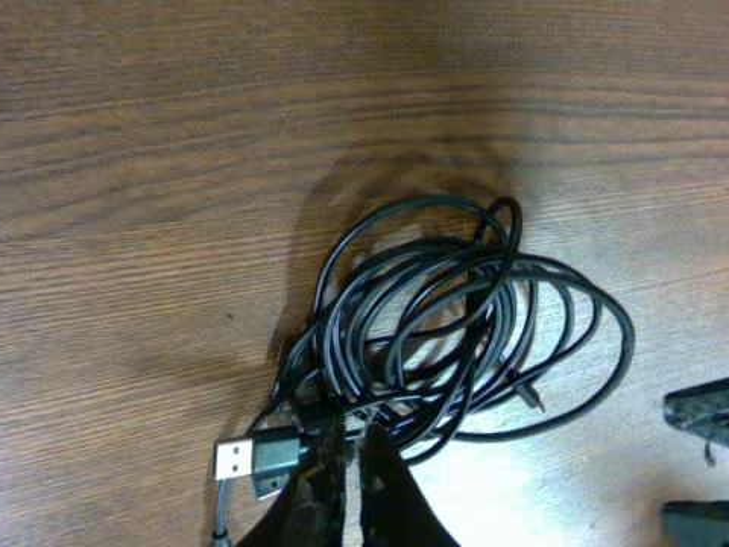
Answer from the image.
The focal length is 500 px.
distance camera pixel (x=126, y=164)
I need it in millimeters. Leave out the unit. 152
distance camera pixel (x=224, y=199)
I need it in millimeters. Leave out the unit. 166
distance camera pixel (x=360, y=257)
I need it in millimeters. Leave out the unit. 193
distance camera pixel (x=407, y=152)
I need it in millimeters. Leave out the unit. 187
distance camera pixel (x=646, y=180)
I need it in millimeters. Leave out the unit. 240
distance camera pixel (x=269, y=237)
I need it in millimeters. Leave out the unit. 176
